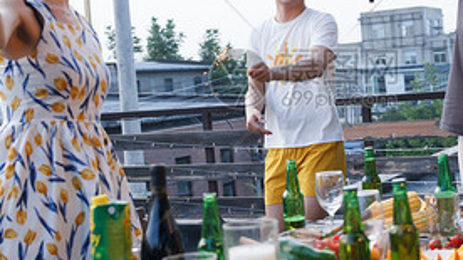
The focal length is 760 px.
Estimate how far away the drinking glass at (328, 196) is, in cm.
180.5
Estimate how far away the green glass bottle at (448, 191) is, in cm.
165.3
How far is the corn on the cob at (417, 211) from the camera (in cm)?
174.4
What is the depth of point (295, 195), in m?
1.926
